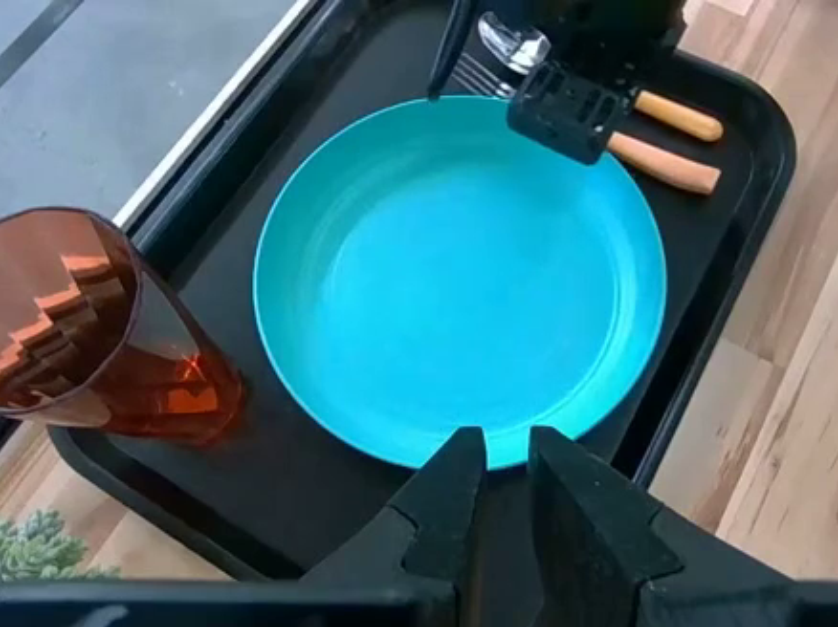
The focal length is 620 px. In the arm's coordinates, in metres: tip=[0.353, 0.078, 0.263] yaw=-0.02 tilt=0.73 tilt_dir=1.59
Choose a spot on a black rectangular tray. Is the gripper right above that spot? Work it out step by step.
Black rectangular tray: pixel (739, 211)
Where the gripper would land: (494, 553)
Error right in the image ~ 0.174 m
Error up in the image ~ 0.224 m
Image right, in the arm's axes = (cos(yaw), sin(yaw)) = (cos(-0.02), sin(-0.02)) = (1.000, -0.020)
Image up, in the arm's axes = (-sin(yaw), cos(yaw)) = (0.020, 1.000)
Move = error right * image right + error up * image up = 0.174 * (1.000, -0.020) + 0.224 * (0.020, 1.000) = (0.178, 0.221) m
Target = tip + move = (0.353, 0.078) + (0.178, 0.221) = (0.531, 0.299) m
Length of the move = sqrt(0.178**2 + 0.221**2) = 0.284 m
Lined up (within 0.02 m)? 0.284 >= 0.02, so no
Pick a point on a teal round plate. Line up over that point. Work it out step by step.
Teal round plate: pixel (462, 287)
Where the gripper would land: (494, 553)
Error right in the image ~ -0.018 m
Error up in the image ~ 0.167 m
Image right, in the arm's axes = (cos(yaw), sin(yaw)) = (cos(-0.02), sin(-0.02)) = (1.000, -0.020)
Image up, in the arm's axes = (-sin(yaw), cos(yaw)) = (0.020, 1.000)
Move = error right * image right + error up * image up = -0.018 * (1.000, -0.020) + 0.167 * (0.020, 1.000) = (-0.015, 0.167) m
Target = tip + move = (0.353, 0.078) + (-0.015, 0.167) = (0.338, 0.245) m
Length of the move = sqrt((-0.015)**2 + 0.167**2) = 0.168 m
Already lined up (within 0.02 m)? 0.168 >= 0.02, so no
